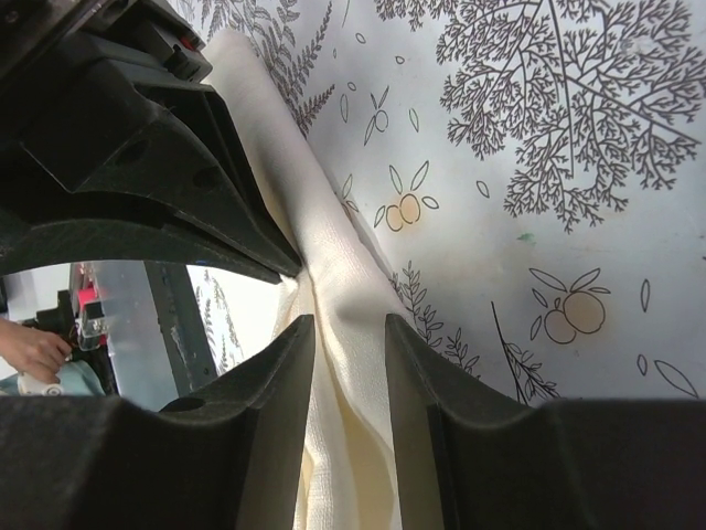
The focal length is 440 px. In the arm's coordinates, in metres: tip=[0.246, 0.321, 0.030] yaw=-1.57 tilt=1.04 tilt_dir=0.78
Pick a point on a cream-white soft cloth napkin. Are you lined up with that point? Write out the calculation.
Cream-white soft cloth napkin: pixel (349, 480)
Going straight down, the gripper lands at: (365, 321)
Offset right in the picture: about -0.004 m
Offset up in the picture: about -0.065 m
Picture right, in the arm's axes = (cos(yaw), sin(yaw)) = (cos(-1.57), sin(-1.57)) = (0.001, -1.000)
Picture up, in the arm's axes = (-sin(yaw), cos(yaw)) = (1.000, 0.001)
Move = offset right * picture right + offset up * picture up = -0.004 * (0.001, -1.000) + (-0.065) * (1.000, 0.001) = (-0.065, 0.004) m
New position = tip + move = (0.246, 0.321) + (-0.065, 0.004) = (0.181, 0.325) m
Distance to move = sqrt((-0.065)^2 + 0.004^2) = 0.065 m
Lined up (within 0.02 m)? 0.065 >= 0.02, so no
